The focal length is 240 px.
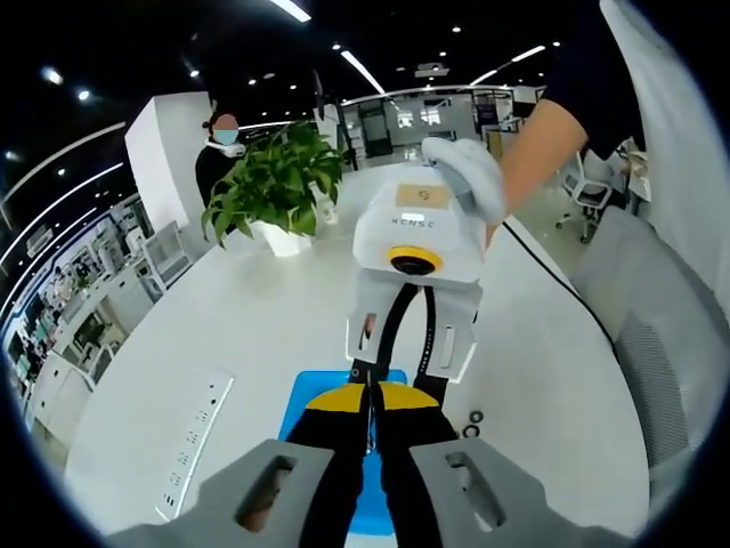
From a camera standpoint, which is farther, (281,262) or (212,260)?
(212,260)

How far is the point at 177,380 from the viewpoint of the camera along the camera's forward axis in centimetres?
31.8

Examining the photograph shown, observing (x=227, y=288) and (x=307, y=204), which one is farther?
(x=227, y=288)

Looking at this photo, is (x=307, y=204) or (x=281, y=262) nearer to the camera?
(x=307, y=204)

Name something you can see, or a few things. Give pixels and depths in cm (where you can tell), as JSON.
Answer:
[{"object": "potted plant", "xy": [275, 184], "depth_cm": 46.6}, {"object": "person", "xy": [222, 150]}]

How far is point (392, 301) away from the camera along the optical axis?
0.163m

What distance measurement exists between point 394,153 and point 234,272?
19.219 feet

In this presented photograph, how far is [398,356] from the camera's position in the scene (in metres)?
0.305

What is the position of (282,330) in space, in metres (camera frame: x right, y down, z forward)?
(-0.152, 0.096, 0.394)

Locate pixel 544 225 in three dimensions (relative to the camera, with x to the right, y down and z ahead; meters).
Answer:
(1.824, -0.519, 1.990)

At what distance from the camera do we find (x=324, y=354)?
33.5 cm

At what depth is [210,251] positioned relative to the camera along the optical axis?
917mm

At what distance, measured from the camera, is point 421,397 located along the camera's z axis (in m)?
0.090

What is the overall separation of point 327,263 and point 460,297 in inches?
17.46

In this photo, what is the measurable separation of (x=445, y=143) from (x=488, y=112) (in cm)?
636.7

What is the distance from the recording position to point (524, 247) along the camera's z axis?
437mm

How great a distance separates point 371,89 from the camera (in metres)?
4.475

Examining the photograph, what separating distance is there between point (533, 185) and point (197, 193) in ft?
10.766
